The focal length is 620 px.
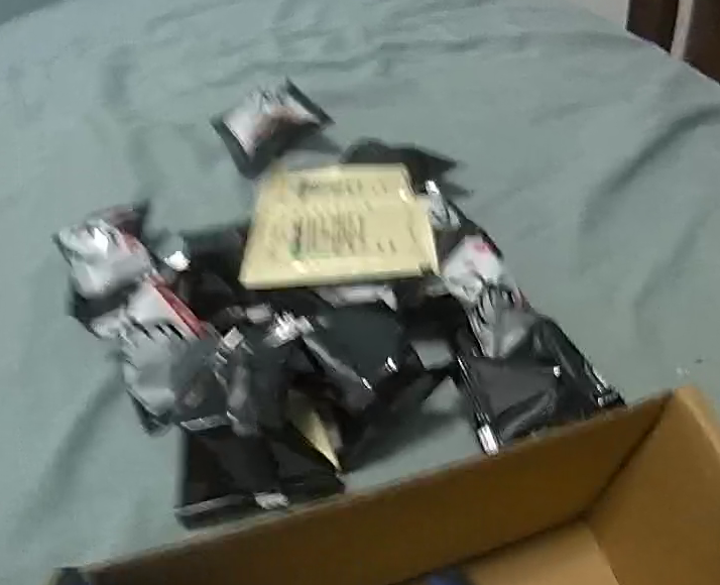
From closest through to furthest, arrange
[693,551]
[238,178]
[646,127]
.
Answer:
[693,551] < [238,178] < [646,127]

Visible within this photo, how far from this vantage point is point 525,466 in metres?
0.16

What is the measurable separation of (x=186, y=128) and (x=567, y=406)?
12.14 inches

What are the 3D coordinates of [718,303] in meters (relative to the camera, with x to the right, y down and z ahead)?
(0.187, -0.003, 0.287)

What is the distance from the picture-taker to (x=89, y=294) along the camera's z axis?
26.9 cm

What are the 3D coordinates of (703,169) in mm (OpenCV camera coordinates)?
(235, -93, 376)

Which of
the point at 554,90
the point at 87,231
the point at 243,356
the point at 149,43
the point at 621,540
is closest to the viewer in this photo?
the point at 621,540

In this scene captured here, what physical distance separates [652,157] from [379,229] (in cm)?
23.5

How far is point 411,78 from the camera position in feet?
1.50

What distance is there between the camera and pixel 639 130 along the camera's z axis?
0.40 meters

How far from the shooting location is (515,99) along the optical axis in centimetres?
43.4

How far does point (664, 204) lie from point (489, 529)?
254 mm

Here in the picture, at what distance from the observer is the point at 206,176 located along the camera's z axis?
357mm

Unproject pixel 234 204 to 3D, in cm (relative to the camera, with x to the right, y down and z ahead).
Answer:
(-6.8, -5.0, 33.8)

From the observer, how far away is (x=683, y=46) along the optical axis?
2.432 ft

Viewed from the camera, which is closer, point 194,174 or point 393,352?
point 393,352

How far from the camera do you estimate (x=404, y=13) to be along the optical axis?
578 millimetres

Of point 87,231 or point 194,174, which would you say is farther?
point 194,174

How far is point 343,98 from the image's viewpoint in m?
0.43

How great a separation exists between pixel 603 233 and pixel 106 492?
0.28 metres

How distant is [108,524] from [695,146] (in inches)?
17.14

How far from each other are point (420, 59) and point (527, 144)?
0.15m
